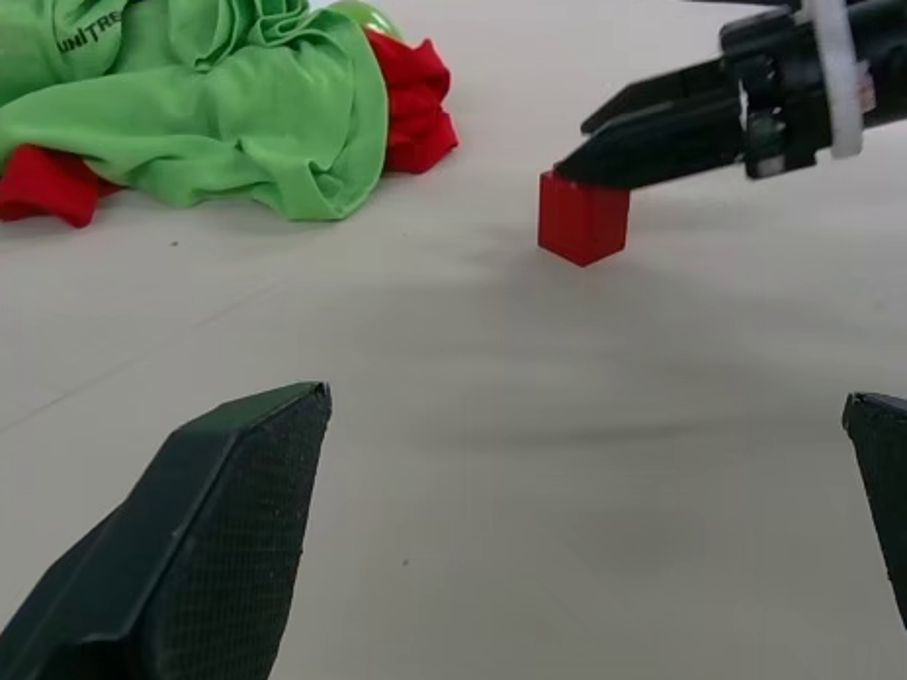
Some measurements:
For a 0.055 metres opening, is the red cube narrow enough? (Y/N)
Y.
i need the depth for the red cube
Answer in meters. Number only.
0.350
